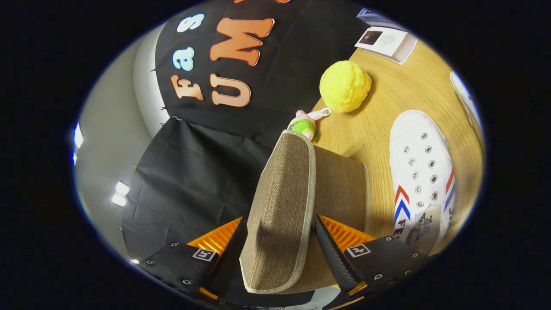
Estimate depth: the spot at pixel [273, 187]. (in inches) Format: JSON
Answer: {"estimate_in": 5.4}
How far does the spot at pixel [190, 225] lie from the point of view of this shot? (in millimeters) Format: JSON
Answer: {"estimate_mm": 776}
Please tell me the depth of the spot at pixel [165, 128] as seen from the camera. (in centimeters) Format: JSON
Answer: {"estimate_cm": 116.1}
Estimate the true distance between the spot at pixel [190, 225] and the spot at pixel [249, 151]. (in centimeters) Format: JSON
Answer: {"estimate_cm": 84.2}
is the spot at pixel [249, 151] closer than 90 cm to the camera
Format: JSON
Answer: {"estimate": false}
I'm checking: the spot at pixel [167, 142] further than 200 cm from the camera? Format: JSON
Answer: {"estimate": false}
